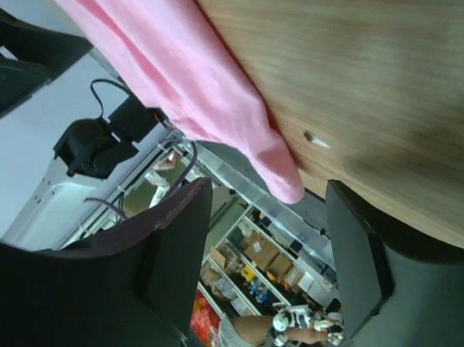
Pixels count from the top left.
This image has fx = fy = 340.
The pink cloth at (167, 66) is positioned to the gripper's left.
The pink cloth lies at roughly 6.6 inches from the camera.
